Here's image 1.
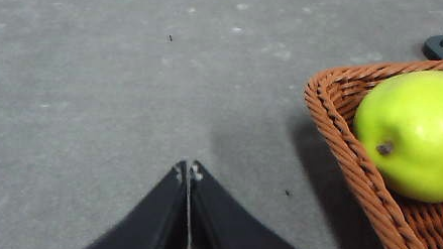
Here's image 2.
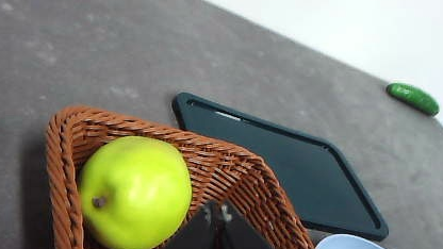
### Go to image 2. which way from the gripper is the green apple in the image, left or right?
left

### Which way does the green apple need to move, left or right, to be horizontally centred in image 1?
left

